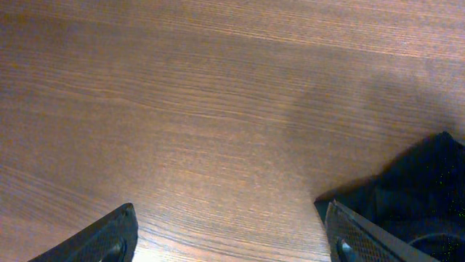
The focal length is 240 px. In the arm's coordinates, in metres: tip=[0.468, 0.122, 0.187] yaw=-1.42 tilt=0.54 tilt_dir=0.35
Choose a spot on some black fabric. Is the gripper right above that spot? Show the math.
Black fabric: at (412, 200)
Going straight down, the gripper lands at: (250, 171)
Offset right in the image ≈ 0.185 m
Offset up in the image ≈ -0.029 m
Image right, in the arm's axes = (cos(yaw), sin(yaw)) = (cos(-1.42), sin(-1.42)) = (0.150, -0.989)
Image up, in the arm's axes = (-sin(yaw), cos(yaw)) = (0.989, 0.150)
Move = offset right × image right + offset up × image up = 0.185 × (0.150, -0.989) + (-0.029) × (0.989, 0.150) = (-0.001, -0.187) m
Goal = tip + move = (0.468, 0.122) + (-0.001, -0.187) = (0.467, -0.065) m
Distance to move = √((-0.001)² + (-0.187)²) = 0.187 m
Lined up (within 0.02 m)? 0.187 ≥ 0.02, so no
